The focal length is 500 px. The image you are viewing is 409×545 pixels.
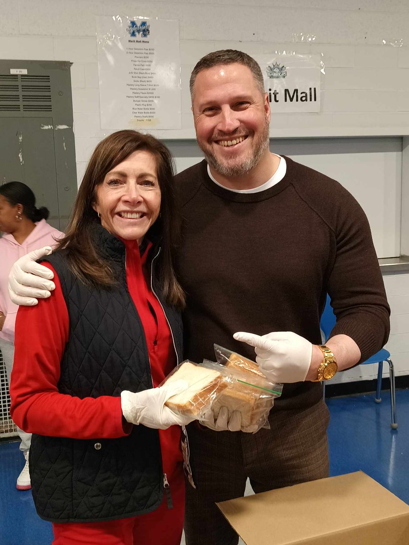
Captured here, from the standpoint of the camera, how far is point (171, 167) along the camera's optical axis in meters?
1.41

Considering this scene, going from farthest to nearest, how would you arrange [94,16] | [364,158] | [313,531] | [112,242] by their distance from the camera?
[364,158] → [94,16] → [112,242] → [313,531]

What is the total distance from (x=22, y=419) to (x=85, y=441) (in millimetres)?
151

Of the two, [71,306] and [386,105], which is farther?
[386,105]

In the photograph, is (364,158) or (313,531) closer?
(313,531)

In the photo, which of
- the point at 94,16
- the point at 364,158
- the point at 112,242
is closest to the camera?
the point at 112,242

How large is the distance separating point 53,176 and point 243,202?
2012 millimetres

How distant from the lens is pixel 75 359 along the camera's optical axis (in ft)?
3.75

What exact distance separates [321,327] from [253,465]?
202 centimetres

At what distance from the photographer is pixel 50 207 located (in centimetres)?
315

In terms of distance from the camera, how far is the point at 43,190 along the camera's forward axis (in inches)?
123

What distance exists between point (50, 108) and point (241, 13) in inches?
54.2

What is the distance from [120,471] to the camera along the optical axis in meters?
1.17

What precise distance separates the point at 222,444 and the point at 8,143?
7.89 feet

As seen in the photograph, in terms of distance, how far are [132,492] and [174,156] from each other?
254 cm

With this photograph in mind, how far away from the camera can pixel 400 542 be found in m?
1.07

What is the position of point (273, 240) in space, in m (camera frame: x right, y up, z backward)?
(0.20, 0.09, -1.42)

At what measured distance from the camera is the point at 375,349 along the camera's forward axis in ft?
4.50

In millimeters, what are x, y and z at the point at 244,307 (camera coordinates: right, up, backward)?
(113, -98, -1401)

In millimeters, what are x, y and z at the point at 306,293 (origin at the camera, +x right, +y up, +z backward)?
(290, -60, -1414)

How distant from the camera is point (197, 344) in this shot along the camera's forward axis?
4.71 ft

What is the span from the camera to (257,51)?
10.8 feet
